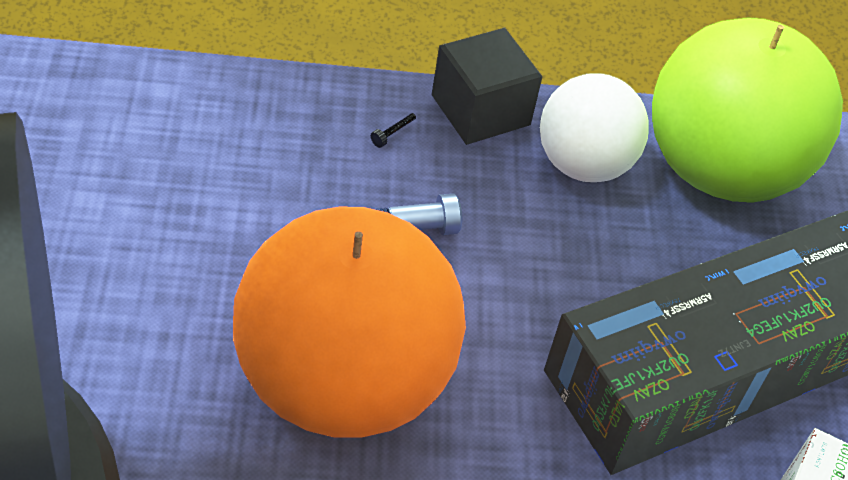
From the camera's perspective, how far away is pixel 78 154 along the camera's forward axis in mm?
503

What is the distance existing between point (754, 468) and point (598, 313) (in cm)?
7.8

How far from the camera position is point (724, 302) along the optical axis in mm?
445

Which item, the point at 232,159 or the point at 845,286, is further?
the point at 232,159

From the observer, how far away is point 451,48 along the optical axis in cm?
51.8

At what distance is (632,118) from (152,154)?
0.186m

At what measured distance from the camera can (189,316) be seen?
46.1 centimetres

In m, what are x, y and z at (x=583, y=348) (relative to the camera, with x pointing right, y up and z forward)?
(0.053, -0.036, 0.428)

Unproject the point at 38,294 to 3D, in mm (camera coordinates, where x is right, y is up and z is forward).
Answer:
(-88, -12, 298)

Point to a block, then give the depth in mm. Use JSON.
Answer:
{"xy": [485, 85], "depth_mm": 507}

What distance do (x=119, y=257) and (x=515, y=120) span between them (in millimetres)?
168

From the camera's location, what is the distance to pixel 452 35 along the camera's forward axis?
4.842ft

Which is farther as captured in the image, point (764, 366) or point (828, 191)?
point (828, 191)

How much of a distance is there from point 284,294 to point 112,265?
10.6cm

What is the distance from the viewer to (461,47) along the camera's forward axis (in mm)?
519

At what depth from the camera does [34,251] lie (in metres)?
0.303

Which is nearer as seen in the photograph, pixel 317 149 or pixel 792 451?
pixel 792 451

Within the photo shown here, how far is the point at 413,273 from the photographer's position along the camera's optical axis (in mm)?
399
